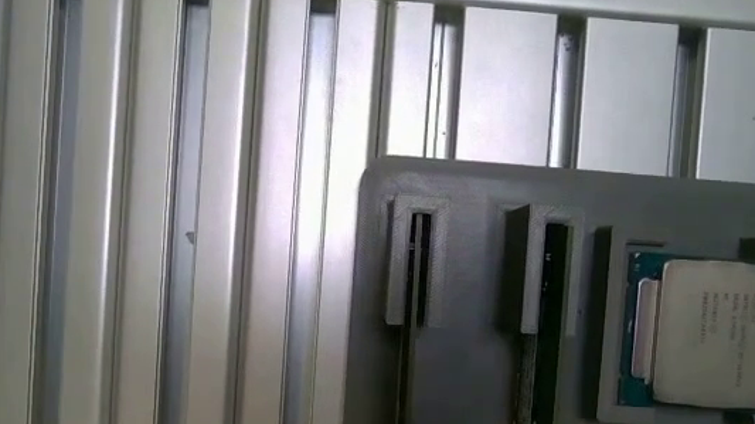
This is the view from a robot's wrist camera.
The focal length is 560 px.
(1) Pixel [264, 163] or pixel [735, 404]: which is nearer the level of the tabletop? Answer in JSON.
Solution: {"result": "pixel [264, 163]"}
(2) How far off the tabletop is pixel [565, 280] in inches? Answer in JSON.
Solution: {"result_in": 1.4}
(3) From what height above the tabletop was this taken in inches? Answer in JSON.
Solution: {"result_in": 7.0}
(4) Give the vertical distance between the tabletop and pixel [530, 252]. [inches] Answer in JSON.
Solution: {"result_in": 1.2}
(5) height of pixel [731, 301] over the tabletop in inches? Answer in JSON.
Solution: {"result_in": 0.9}
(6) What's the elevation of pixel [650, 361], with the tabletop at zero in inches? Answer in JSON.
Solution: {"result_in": 0.9}
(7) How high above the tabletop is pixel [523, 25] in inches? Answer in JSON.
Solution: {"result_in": 0.0}
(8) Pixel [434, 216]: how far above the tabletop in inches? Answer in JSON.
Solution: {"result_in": 1.1}
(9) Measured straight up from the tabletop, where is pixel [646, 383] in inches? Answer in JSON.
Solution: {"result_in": 0.8}
